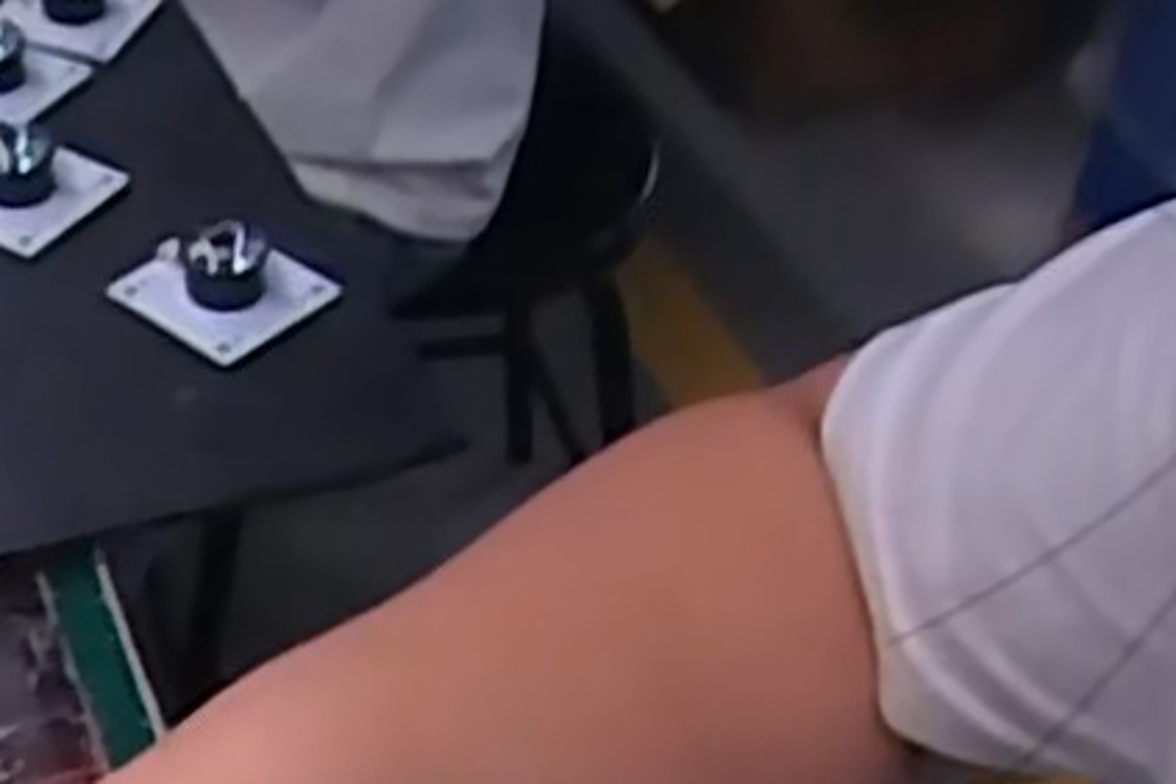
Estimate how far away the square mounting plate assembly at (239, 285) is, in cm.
47.0
